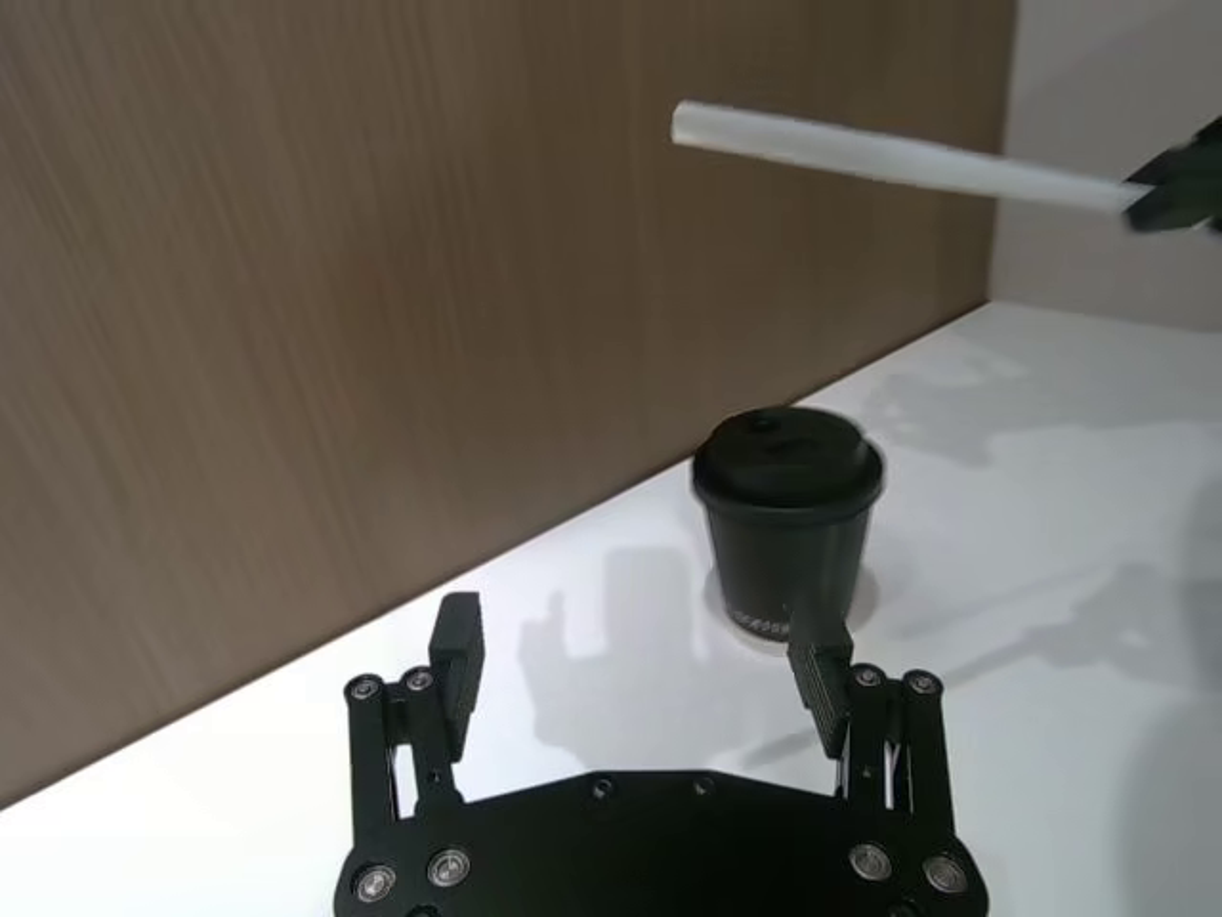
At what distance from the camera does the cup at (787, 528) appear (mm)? roughly 314 mm
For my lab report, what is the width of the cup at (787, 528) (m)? roughly 0.078 m
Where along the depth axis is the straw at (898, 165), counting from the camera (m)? roughly 0.171 m
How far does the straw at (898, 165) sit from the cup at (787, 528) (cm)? roughly 17.2 cm
